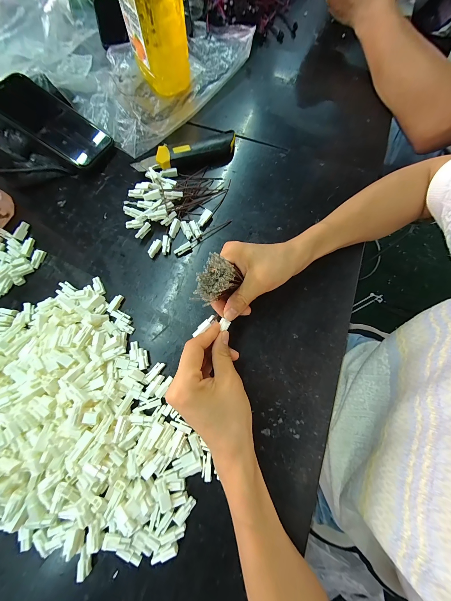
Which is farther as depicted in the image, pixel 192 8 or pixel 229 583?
pixel 192 8

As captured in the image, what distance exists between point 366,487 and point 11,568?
0.367 metres

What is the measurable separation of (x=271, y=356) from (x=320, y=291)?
0.109 metres

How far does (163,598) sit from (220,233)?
400 mm

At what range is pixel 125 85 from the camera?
37.9 cm

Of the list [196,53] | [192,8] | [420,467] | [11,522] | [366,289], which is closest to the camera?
[420,467]

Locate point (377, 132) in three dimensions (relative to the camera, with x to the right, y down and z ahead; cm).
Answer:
(25.0, -27.7, 37.0)

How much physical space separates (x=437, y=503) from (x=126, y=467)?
0.275 meters

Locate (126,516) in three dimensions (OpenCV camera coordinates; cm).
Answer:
(-9.5, 20.7, 21.6)

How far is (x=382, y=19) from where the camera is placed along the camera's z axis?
35.6 cm

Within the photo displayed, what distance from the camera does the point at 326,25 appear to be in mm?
438

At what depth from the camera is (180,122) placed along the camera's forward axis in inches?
14.34

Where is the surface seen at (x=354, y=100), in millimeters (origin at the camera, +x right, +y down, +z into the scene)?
(225, -350, 393)

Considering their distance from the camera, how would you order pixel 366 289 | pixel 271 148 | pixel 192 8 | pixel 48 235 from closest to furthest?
pixel 48 235, pixel 271 148, pixel 192 8, pixel 366 289

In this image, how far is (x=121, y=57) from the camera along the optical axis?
1.284 ft

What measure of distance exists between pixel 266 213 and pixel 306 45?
1.316ft

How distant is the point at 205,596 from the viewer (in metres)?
0.219

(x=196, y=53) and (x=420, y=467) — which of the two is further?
(x=196, y=53)

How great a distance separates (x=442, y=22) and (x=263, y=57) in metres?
1.204

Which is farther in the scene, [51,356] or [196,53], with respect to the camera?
[196,53]

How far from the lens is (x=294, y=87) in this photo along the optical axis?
1.354ft

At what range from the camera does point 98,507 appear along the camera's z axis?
217 millimetres

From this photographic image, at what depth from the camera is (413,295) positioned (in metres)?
1.116
